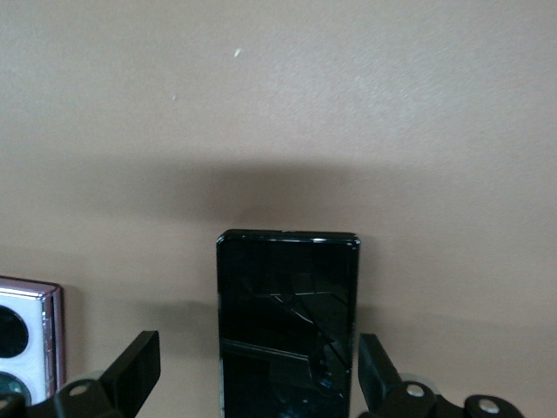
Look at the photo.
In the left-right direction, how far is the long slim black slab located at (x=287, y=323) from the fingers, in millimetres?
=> 14 millimetres to the right.
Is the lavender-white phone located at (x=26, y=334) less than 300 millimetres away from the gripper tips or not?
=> Yes.
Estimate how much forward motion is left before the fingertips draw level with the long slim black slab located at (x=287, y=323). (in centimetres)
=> 0.6 centimetres.
